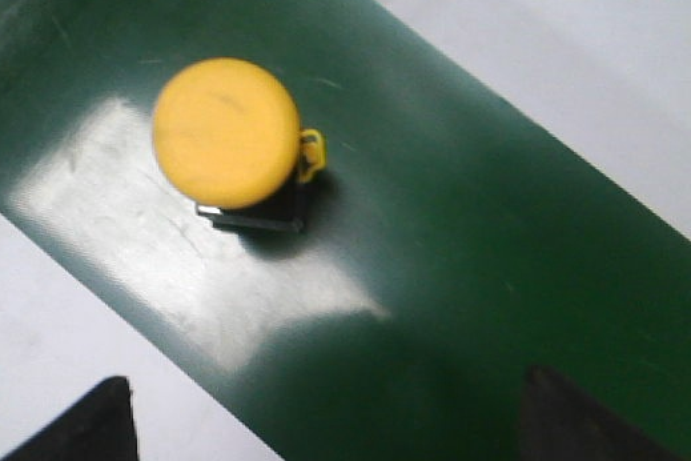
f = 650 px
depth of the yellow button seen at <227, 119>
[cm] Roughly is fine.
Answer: 17 cm
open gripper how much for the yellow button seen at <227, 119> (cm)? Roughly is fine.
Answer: 4 cm
